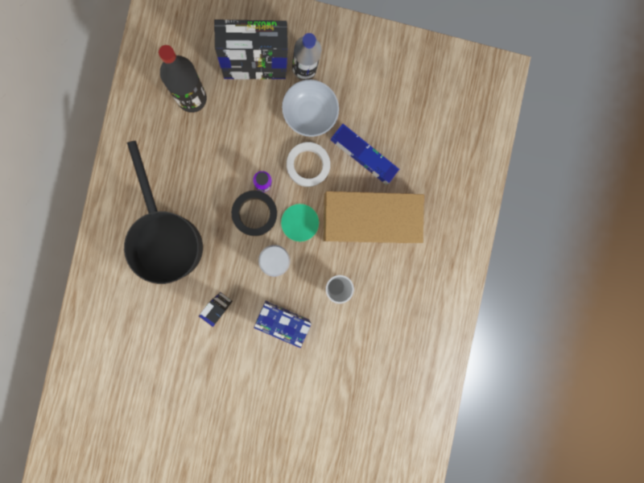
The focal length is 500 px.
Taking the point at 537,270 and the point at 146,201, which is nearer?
the point at 146,201

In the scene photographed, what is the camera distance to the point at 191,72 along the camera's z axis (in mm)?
1074

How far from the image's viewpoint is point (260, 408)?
4.208 feet

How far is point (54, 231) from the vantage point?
136.5cm

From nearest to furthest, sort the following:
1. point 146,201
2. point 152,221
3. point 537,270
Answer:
1. point 146,201
2. point 152,221
3. point 537,270

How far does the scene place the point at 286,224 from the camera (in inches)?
50.71

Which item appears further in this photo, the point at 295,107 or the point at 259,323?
the point at 295,107

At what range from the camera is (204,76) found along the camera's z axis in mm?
1275

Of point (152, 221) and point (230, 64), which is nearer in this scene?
point (230, 64)

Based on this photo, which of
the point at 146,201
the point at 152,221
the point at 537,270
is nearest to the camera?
the point at 146,201

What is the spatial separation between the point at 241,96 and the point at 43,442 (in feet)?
3.236

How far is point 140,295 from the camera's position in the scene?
1.256 meters

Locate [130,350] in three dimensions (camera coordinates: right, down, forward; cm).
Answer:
(-47.8, 27.2, 125.3)

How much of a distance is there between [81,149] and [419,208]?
3.142 feet

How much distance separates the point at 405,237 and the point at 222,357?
21.72 inches

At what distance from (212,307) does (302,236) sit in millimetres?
318

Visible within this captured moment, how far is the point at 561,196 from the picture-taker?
2.000m

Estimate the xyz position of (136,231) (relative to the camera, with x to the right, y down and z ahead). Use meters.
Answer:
(-0.448, -0.024, 1.215)

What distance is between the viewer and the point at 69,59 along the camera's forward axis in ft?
4.078

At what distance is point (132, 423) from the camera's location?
1.252 metres

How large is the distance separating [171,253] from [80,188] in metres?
0.440

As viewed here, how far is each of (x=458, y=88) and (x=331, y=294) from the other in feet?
2.100

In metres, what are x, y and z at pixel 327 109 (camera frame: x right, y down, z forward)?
(0.013, -0.341, 1.295)
